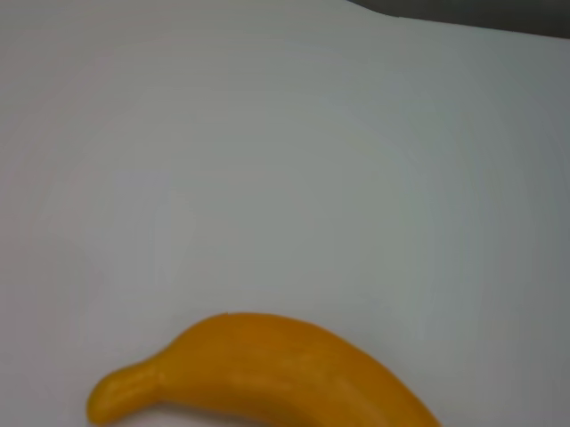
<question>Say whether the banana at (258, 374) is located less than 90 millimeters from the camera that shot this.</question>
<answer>no</answer>
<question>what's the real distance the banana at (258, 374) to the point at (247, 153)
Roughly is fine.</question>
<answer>The segment joining the banana at (258, 374) and the point at (247, 153) has a length of 162 millimeters.</answer>
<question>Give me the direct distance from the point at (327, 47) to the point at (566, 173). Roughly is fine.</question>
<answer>A straight line from the point at (327, 47) to the point at (566, 173) would be 196 millimeters long.</answer>
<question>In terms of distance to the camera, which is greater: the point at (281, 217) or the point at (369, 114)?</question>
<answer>From the camera's viewpoint, the farther of the point at (281, 217) and the point at (369, 114) is the point at (369, 114).</answer>
